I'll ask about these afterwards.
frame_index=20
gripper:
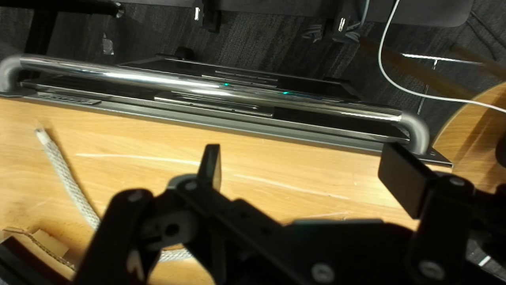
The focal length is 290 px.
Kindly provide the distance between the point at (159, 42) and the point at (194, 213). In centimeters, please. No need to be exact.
125
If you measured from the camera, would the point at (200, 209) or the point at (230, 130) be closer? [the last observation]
point at (200, 209)
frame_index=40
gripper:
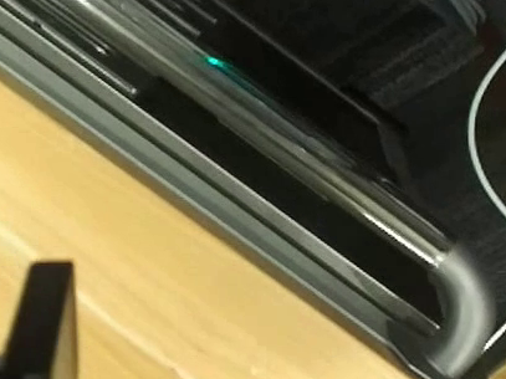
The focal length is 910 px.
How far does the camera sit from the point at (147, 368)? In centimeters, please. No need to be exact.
46
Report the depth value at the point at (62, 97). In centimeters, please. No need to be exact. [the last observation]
44
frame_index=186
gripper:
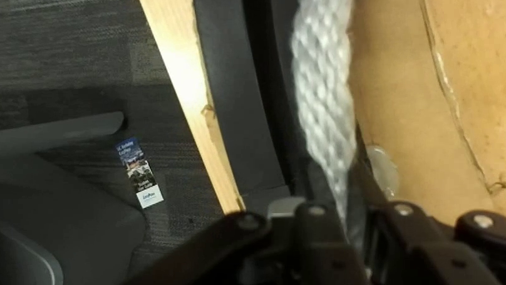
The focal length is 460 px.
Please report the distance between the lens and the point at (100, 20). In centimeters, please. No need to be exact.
129
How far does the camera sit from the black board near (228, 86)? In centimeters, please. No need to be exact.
22
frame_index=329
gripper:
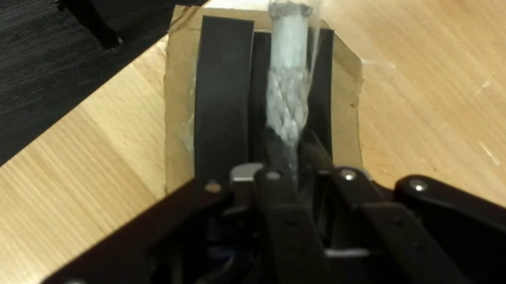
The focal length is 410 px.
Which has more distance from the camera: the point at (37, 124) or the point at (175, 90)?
point at (37, 124)
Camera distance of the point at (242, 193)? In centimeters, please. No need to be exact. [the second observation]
46
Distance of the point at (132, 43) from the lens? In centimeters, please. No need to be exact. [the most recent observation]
119
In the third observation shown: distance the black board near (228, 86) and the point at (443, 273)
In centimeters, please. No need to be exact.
14
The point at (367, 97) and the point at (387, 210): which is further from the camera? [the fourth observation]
point at (367, 97)
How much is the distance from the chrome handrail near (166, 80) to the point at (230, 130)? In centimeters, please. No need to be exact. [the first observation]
12
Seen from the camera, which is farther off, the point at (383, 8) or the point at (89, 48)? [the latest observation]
point at (89, 48)
